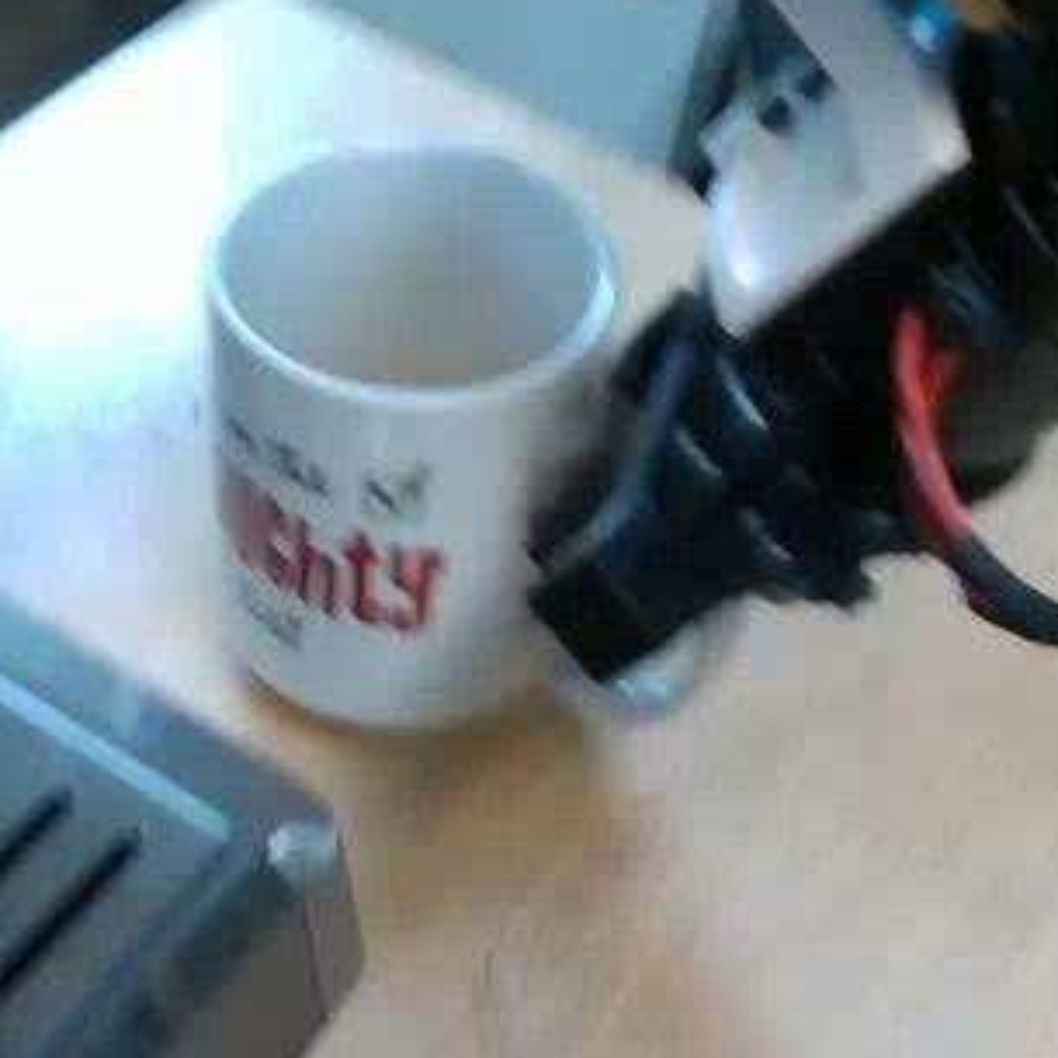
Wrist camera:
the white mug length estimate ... 123 mm
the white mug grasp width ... 74 mm
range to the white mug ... 384 mm
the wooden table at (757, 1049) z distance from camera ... 437 mm
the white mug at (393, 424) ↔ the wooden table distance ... 153 mm
